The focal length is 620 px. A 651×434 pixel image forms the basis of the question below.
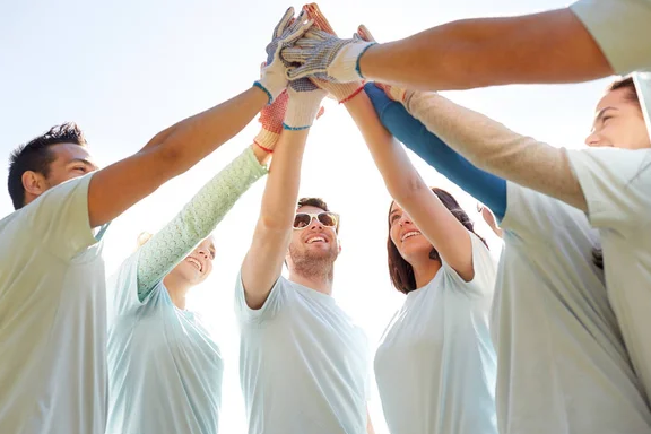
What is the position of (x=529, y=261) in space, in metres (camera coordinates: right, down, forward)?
(0.79, 0.17, 2.42)

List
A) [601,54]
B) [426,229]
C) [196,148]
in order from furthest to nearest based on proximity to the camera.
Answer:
[426,229]
[196,148]
[601,54]

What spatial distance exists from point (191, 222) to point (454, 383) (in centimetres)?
181

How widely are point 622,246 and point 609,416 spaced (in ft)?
1.86

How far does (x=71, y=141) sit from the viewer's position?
3.56 m

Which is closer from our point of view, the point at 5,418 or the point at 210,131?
the point at 5,418

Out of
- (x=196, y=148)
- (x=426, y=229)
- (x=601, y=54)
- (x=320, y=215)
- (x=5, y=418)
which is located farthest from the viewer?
(x=320, y=215)

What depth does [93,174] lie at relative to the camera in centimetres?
280

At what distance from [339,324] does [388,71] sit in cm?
203

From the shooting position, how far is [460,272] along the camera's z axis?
3.56 metres

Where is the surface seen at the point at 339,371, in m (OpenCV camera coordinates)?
(0.09, 0.98, 3.95)

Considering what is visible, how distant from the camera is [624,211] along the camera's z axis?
2.12 m

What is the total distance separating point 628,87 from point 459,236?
3.90ft

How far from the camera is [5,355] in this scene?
8.41 ft

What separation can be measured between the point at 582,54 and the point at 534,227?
0.67 m

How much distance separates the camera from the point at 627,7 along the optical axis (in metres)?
2.03

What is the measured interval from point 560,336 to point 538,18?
1.13 m

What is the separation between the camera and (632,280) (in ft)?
6.83

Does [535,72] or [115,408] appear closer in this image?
[535,72]

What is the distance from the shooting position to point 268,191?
403 centimetres

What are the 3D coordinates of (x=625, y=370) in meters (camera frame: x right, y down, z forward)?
(1.03, 0.53, 2.15)

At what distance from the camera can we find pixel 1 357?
101 inches

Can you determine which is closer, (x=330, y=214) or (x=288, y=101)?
(x=288, y=101)
